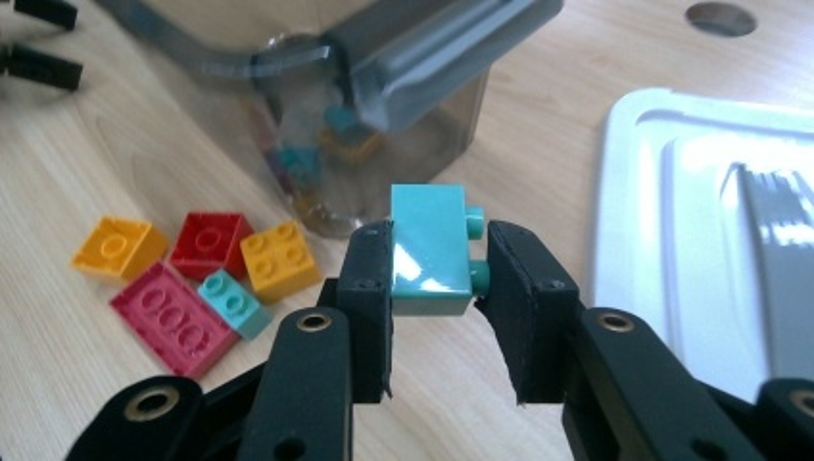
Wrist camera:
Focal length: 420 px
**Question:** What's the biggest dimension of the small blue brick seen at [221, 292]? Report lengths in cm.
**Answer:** Around 3.6 cm.

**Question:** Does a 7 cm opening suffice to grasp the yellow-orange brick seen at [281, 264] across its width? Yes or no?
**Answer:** Yes.

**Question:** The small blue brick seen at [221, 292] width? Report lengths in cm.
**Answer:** Around 1.5 cm.

